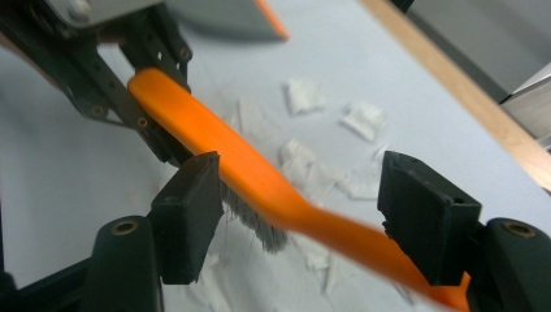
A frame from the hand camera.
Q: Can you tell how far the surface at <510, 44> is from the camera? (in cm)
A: The surface at <510, 44> sits about 135.4 centimetres away.
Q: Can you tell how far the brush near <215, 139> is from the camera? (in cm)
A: The brush near <215, 139> sits about 13.6 centimetres away.
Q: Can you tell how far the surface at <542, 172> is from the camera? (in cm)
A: The surface at <542, 172> sits about 36.8 centimetres away.
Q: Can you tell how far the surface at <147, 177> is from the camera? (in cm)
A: The surface at <147, 177> sits about 24.5 centimetres away.
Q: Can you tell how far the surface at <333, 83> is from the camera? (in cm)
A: The surface at <333, 83> sits about 35.3 centimetres away.
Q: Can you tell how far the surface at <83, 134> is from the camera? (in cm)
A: The surface at <83, 134> sits about 25.5 centimetres away.
